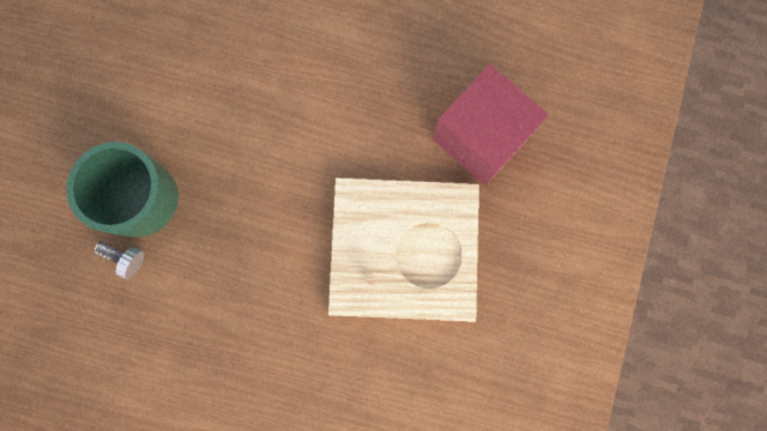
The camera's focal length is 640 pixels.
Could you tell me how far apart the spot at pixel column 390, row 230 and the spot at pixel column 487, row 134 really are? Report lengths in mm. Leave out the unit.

102

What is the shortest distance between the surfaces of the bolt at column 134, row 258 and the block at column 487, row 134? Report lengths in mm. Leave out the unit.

240

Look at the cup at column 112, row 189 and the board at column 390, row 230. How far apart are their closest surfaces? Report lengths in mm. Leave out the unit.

123

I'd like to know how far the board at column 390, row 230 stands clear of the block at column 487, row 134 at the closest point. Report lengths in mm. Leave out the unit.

5

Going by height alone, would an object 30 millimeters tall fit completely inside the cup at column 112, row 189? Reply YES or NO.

YES

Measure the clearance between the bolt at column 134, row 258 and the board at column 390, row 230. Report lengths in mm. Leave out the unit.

144

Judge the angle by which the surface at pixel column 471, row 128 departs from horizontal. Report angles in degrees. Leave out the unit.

0

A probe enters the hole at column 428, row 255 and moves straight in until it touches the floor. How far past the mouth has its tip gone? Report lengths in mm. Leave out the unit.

6

